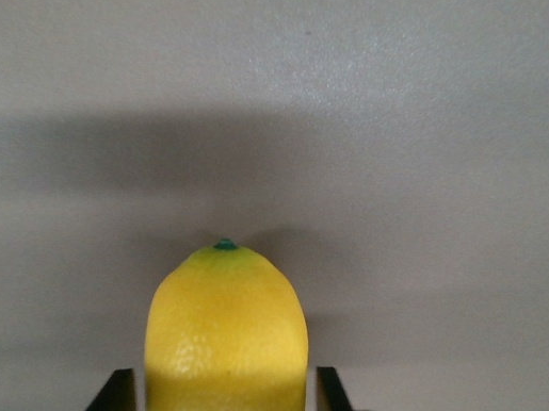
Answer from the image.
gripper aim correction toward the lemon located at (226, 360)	3mm right; 26mm up
